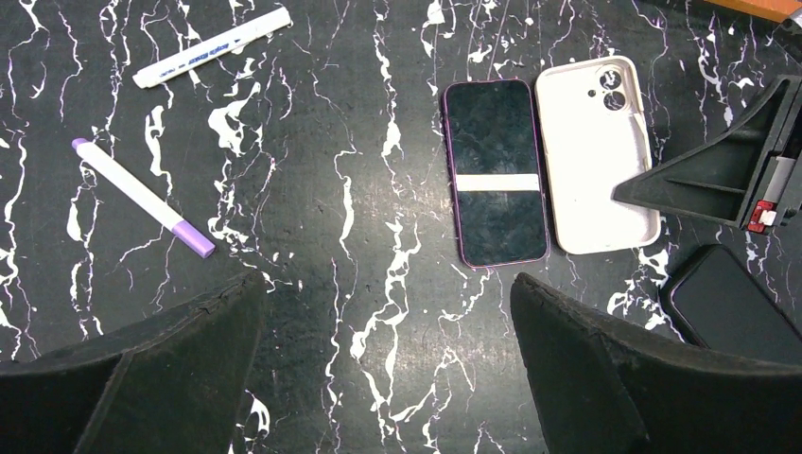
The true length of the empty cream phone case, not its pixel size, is 0.159 metres.
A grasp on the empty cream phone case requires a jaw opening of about 0.086 metres.
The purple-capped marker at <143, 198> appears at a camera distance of 0.293 metres.
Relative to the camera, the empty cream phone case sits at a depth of 0.337 metres.
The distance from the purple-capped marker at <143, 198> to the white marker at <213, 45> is 0.124 metres.
